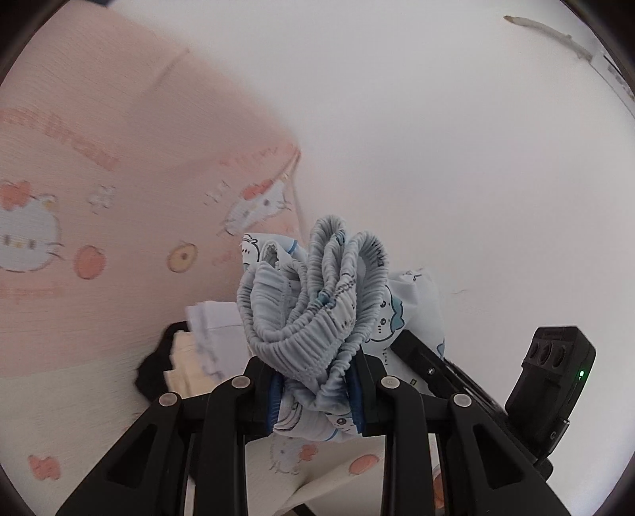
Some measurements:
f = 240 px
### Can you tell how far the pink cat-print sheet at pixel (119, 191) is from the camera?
Approx. 12.5 inches

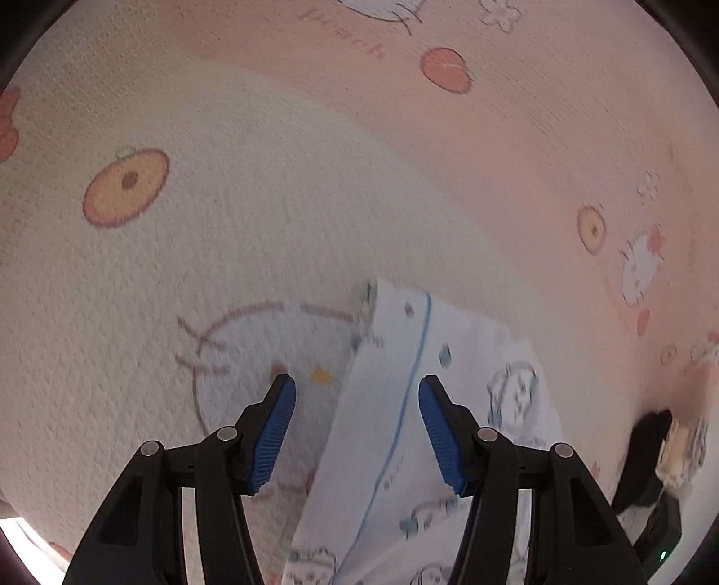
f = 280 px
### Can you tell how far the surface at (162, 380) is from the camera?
Approx. 4.4 inches

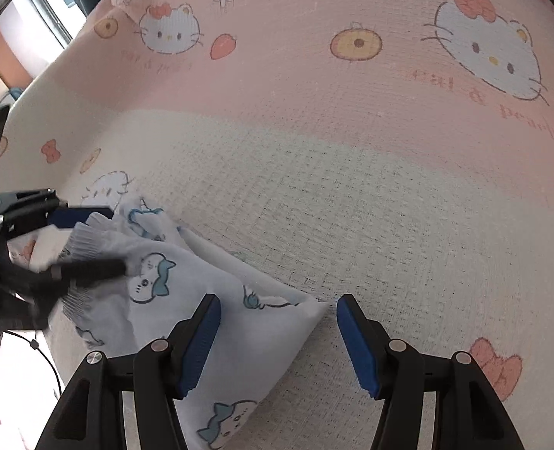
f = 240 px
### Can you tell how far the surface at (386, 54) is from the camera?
Approx. 7.9 inches

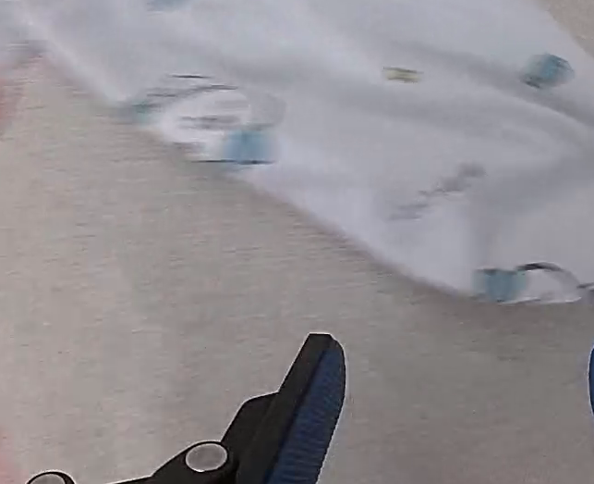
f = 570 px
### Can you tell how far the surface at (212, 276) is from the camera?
Approx. 7.7 inches

